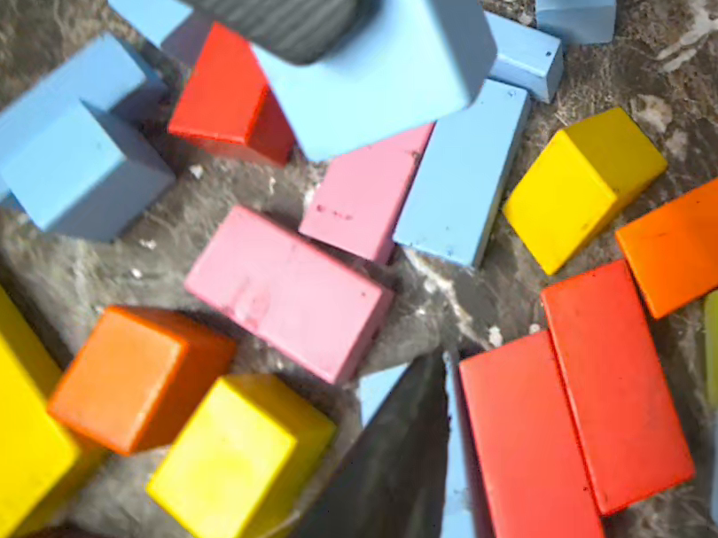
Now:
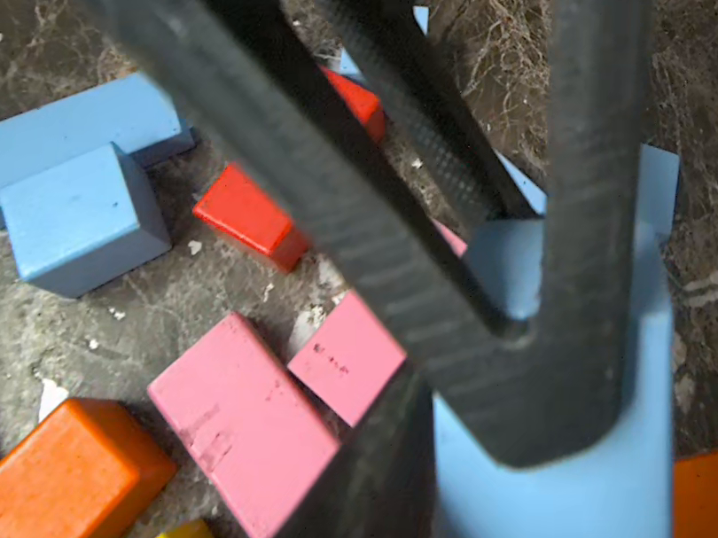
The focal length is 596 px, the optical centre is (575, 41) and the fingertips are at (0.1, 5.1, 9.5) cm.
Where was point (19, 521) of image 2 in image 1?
[100, 401]
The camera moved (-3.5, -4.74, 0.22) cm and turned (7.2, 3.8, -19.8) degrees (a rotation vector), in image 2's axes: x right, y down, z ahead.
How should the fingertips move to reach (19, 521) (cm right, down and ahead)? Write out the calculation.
Same point in image 1: (100, 401)
Lens distortion: small
Without the rotation = (100, 401) rotated by (-7.2, -3.8, 19.8) degrees = (-131, 315)
Parallax in y = 315 - 521 = -206 px
Pixels from centre = 315 - 41 = 274 px
Depth = (focal length * move down - pixels from centre * move ahead) / parallax = (596 * (-4.74) - 274 * 0.22) / (-206) = (-2825.04 - 60.28) / (-206) = -2885.32 / (-206) = 14.0 cm
Right of the camera: about -13.1 cm
Down from the camera: about 10.5 cm
From the fingertips = (right, down, depth) - fingertips = (-13.1, 10.5, 14.0) - (0.1, 5.1, 9.5) = (-13.2, 5.4, 4.5) cm
Between the fingers? no
